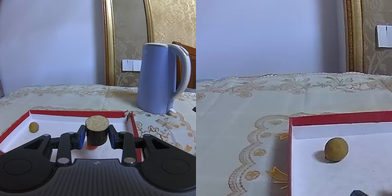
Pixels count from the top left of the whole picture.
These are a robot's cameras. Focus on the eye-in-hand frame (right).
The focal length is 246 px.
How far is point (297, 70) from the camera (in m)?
1.01
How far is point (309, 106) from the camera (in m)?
0.48
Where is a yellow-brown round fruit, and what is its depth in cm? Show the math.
Location: (337, 149)
Endpoints: (336, 137), (336, 162)
Size in the image = 162 − 137 = 25 px
True size ≈ 3.1 cm
Depth = focal length × true size ÷ size in the image = 246 × 3.1 ÷ 25 = 30.5 cm
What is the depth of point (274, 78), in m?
0.71
